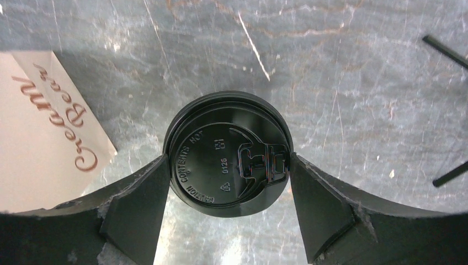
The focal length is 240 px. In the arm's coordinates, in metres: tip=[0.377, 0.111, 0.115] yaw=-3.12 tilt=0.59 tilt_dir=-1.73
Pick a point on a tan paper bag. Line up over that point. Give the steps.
Tan paper bag: pixel (57, 150)
Spot straight below the gripper: (230, 159)
Error right in the picture ≈ -0.122 m
Error up in the picture ≈ -0.001 m
Picture right, in the arm's axes = (cos(yaw), sin(yaw)) = (cos(-3.12), sin(-3.12)) = (-1.000, -0.022)
Picture up, in the arm's axes = (-sin(yaw), cos(yaw)) = (0.022, -1.000)
Move = error right · picture right + error up · picture up = -0.122 · (-1.000, -0.022) + (-0.001) · (0.022, -1.000) = (0.122, 0.004) m
New position = tip + move = (0.377, 0.111) + (0.122, 0.004) = (0.499, 0.115) m
Distance to move = √(0.122² + 0.004²) = 0.122 m
Lined up before the move (within 0.02 m)? 0.122 ≥ 0.02, so no
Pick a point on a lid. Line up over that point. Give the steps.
Lid: pixel (228, 142)
Spot straight below the gripper: (230, 159)
Error right in the picture ≈ -0.002 m
Error up in the picture ≈ 0.011 m
Picture right, in the arm's axes = (cos(yaw), sin(yaw)) = (cos(-3.12), sin(-3.12)) = (-1.000, -0.022)
Picture up, in the arm's axes = (-sin(yaw), cos(yaw)) = (0.022, -1.000)
Move = error right · picture right + error up · picture up = -0.002 · (-1.000, -0.022) + 0.011 · (0.022, -1.000) = (0.002, -0.011) m
New position = tip + move = (0.377, 0.111) + (0.002, -0.011) = (0.379, 0.100) m
Distance to move = √(0.002² + (-0.011)²) = 0.011 m
Lined up before the move (within 0.02 m)? 0.011 < 0.02, so yes
